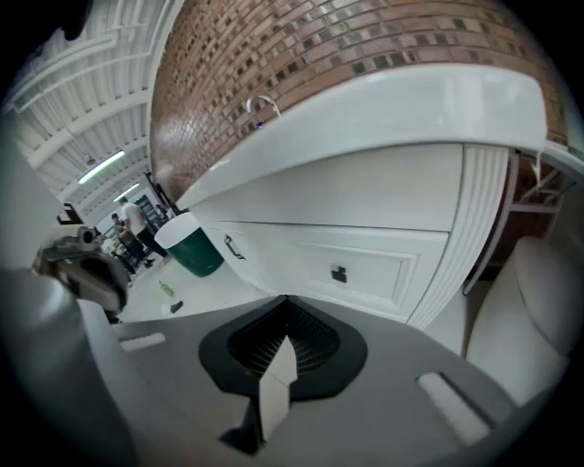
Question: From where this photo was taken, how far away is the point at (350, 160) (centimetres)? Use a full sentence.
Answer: Relative to the camera, the point at (350, 160) sits at a depth of 13.1 centimetres.

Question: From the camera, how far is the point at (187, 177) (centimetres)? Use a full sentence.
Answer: The distance from the camera to the point at (187, 177) is 188.2 centimetres.

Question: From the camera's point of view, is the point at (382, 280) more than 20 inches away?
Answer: No.

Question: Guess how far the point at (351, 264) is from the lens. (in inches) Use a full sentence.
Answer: The point at (351, 264) is at a depth of 9.5 inches.

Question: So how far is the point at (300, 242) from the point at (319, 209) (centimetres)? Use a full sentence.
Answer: Measured in 3D, the distance from the point at (300, 242) to the point at (319, 209) is 10.2 centimetres.

